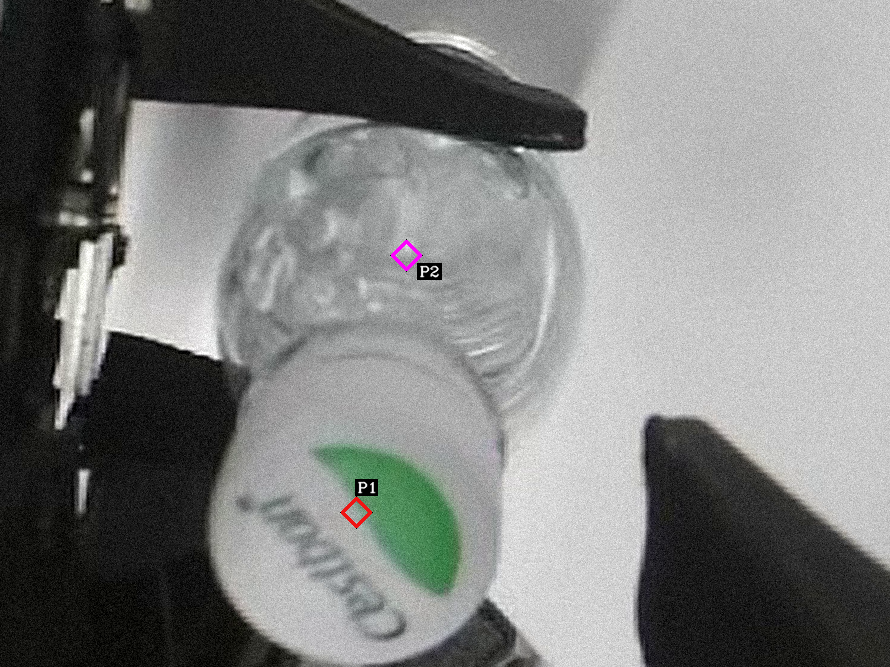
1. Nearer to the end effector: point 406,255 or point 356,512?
point 356,512
